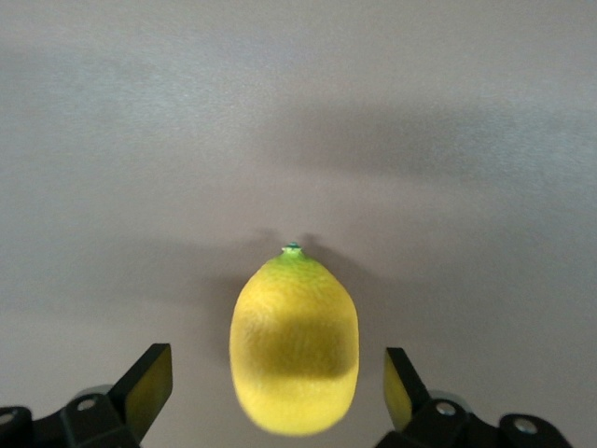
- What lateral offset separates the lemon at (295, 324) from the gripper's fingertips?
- 0.8 cm to the right
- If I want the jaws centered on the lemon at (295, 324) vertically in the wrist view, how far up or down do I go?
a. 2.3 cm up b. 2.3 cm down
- a
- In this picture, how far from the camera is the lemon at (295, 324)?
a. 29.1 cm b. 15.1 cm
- b
